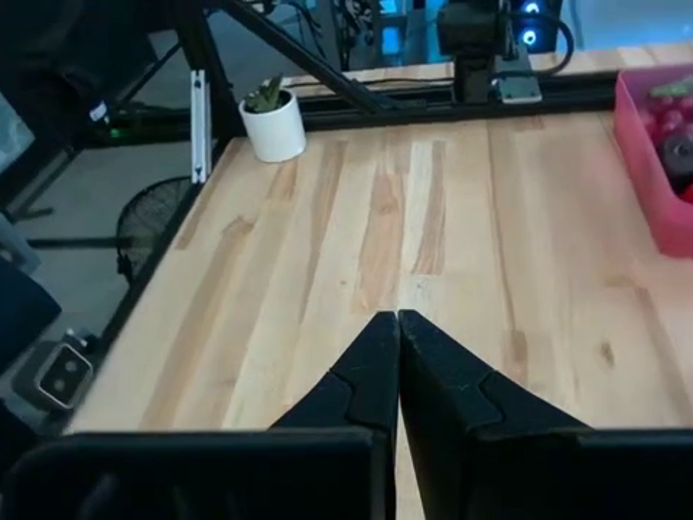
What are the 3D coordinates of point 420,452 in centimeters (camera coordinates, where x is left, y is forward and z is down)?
(-1.4, 8.7, 3.6)

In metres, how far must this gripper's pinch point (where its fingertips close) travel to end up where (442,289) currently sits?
0.34

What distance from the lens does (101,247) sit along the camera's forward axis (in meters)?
2.00

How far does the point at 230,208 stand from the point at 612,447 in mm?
584

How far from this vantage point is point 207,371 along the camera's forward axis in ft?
1.39

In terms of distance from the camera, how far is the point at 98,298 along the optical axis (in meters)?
1.77

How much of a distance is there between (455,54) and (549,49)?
0.837 feet

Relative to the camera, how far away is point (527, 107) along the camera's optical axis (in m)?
0.61

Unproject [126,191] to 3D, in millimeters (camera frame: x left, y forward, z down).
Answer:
(1056, 2280, -330)

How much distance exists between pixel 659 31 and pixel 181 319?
3123 millimetres

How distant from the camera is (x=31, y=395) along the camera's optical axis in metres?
0.38

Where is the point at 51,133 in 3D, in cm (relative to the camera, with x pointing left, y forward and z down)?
(159.3, 256.1, -68.3)

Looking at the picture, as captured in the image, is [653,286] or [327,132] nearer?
[653,286]

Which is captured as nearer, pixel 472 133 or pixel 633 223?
pixel 633 223

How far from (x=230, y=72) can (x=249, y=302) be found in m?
0.36

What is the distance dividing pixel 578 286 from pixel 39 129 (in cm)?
285.0

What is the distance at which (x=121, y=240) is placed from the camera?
1296 millimetres

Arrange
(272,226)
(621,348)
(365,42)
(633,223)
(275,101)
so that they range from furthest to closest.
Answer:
1. (365,42)
2. (275,101)
3. (272,226)
4. (633,223)
5. (621,348)

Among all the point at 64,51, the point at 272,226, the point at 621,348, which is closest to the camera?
the point at 621,348

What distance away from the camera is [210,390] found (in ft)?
1.34

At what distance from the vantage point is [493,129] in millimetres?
611

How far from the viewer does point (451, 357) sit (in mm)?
81

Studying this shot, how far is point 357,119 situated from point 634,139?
0.35m

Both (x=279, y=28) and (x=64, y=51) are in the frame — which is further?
(x=64, y=51)

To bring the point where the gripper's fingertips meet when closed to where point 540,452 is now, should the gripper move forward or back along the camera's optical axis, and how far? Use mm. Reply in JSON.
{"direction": "back", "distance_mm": 66}

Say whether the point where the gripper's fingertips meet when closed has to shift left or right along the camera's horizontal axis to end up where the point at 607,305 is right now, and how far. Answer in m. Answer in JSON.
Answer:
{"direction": "right", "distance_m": 0.210}

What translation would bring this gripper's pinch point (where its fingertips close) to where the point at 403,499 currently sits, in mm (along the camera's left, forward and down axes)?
(-25, 210, 145)
